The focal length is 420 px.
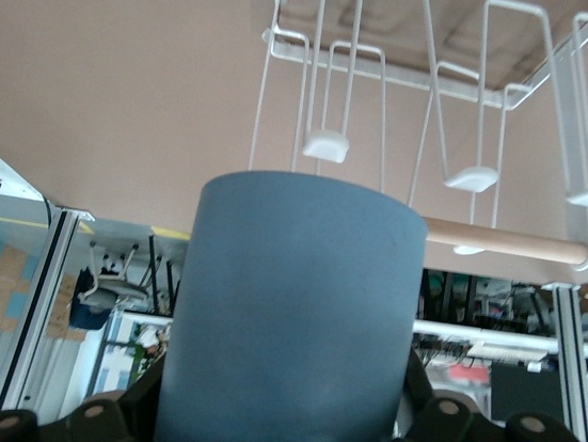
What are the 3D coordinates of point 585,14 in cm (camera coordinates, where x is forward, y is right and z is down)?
(27.1, 20.0, -14.2)

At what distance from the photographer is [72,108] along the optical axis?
50.2cm

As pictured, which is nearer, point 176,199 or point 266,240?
point 266,240

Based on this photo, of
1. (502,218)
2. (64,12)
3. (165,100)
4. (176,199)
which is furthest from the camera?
(176,199)

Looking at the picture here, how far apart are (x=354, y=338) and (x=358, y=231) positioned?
0.084 ft

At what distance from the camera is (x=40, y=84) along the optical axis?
46.5 centimetres

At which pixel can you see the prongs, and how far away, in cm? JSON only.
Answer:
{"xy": [473, 178], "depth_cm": 20.5}

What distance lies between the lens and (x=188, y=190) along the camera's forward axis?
69.5 centimetres

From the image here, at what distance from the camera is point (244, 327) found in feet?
0.313

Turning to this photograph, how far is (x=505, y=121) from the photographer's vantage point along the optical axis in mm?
414

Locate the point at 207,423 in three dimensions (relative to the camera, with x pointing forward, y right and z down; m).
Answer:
(0.096, -0.020, 0.046)

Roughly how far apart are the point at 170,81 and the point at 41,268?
583 mm

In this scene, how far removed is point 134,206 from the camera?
31.63 inches

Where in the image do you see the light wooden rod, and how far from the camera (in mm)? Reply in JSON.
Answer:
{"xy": [517, 243], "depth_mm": 246}

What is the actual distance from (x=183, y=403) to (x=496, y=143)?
17.76 inches

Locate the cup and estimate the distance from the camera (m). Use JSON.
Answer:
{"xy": [291, 321], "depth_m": 0.094}

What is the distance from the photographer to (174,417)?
0.103 metres

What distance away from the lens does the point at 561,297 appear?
101.5cm

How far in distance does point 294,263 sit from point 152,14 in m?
0.330

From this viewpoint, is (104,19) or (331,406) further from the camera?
(104,19)
